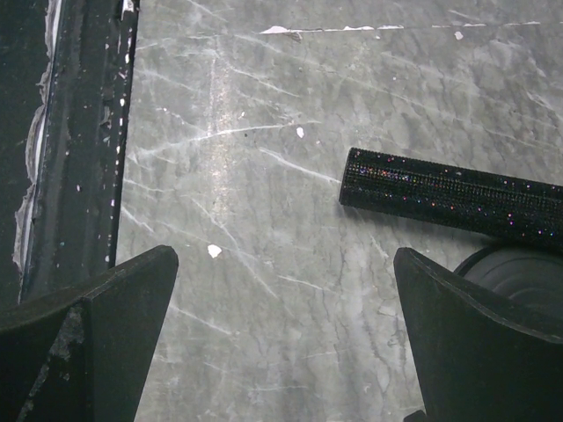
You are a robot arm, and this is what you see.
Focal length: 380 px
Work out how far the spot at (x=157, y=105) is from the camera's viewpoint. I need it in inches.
About 11.8 inches
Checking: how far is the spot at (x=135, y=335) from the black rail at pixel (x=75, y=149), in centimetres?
About 22.8 centimetres
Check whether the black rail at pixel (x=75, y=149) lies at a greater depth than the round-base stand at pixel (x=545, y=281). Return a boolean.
True
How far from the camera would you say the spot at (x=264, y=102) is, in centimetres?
About 29.0 centimetres
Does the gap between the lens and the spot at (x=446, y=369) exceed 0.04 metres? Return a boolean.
True
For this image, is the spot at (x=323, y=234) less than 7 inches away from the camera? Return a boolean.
False
